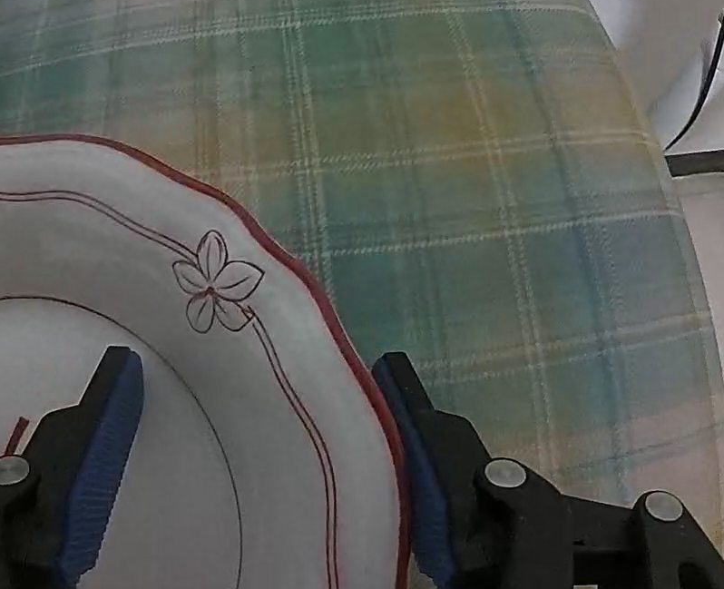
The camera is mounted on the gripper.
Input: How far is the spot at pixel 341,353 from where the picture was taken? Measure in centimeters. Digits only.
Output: 9.9
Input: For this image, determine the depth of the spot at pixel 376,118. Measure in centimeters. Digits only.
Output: 15.0
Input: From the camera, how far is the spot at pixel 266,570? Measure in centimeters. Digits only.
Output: 10.3
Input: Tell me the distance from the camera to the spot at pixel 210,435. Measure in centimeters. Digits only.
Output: 11.7
